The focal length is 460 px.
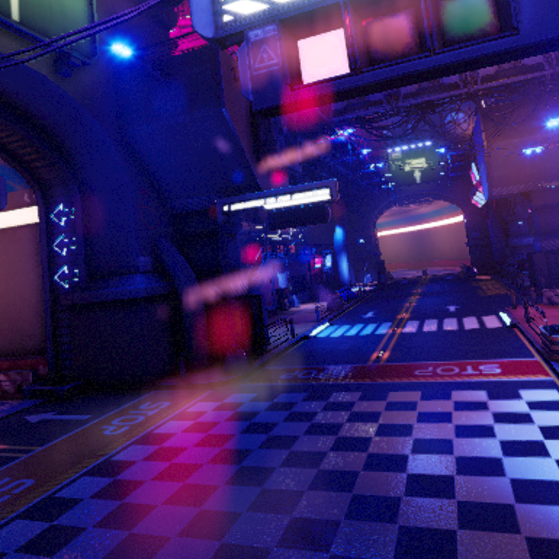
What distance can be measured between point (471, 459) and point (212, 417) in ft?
24.9

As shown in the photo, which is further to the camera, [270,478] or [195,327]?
[195,327]

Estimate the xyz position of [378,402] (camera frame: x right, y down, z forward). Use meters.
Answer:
(2.89, 3.50, 14.55)

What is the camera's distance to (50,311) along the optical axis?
21314mm

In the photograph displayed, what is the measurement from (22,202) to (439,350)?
2036cm

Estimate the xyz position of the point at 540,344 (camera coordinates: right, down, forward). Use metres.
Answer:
(9.92, 2.31, 18.54)

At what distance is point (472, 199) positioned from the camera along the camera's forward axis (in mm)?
59593

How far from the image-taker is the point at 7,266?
75.2 feet

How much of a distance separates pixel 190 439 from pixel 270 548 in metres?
5.70

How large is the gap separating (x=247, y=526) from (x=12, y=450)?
8.85 m

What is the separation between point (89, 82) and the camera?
17.6 meters

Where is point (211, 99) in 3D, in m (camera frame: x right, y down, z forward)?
(-2.78, -7.34, 17.86)

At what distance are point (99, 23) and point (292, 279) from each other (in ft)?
140

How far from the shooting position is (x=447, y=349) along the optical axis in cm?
2051

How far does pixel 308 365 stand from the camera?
2052 centimetres

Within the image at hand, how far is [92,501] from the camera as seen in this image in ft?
33.9

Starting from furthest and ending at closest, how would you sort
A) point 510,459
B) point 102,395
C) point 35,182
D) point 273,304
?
1. point 273,304
2. point 35,182
3. point 102,395
4. point 510,459

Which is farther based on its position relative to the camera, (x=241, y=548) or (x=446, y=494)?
(x=446, y=494)

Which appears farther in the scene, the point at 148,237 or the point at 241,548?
the point at 148,237

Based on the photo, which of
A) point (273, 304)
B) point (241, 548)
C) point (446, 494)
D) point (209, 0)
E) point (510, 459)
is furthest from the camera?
point (273, 304)

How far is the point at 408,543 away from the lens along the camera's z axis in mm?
7801

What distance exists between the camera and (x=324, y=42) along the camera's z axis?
3.71 metres

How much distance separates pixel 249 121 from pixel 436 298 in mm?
25730
